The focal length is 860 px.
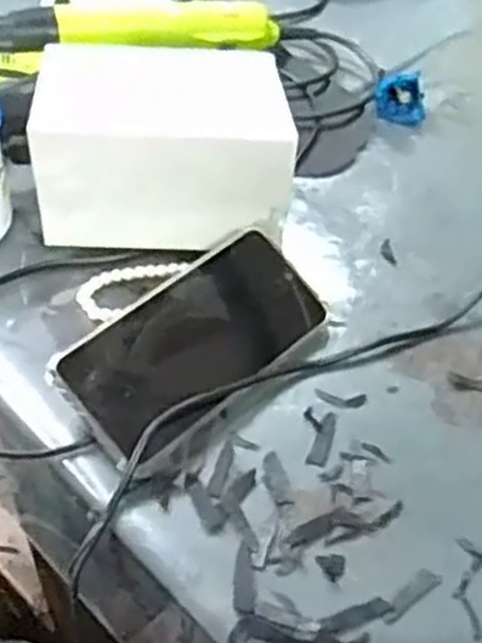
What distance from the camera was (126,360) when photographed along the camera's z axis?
48.8 cm

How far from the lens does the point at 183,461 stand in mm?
469

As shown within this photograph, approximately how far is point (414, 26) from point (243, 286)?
0.405 metres

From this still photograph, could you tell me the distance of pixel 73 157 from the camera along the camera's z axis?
1.741ft

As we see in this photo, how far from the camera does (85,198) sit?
554 millimetres

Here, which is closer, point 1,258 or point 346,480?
point 346,480

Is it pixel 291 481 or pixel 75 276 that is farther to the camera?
pixel 75 276

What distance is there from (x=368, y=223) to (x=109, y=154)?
189mm

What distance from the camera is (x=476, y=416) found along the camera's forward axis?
1.669 ft

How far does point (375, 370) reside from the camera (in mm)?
520

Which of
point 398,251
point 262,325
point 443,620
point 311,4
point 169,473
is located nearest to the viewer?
point 443,620

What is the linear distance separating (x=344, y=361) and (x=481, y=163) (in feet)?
0.767

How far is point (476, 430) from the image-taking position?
0.501m

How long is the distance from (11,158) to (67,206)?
7.5 centimetres

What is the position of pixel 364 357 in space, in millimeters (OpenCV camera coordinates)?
(75, 23, 525)

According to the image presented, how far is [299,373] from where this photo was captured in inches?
20.36

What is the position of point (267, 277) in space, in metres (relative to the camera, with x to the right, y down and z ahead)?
(0.016, -0.026, 0.538)

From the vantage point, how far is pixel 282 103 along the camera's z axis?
541mm

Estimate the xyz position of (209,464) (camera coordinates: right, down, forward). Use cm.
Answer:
(-1.7, 7.9, 46.9)

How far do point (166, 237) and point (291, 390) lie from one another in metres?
0.141

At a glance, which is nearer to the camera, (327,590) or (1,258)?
(327,590)

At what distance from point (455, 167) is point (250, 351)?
25.0 cm

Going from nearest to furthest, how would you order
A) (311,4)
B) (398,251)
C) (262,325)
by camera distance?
1. (262,325)
2. (398,251)
3. (311,4)
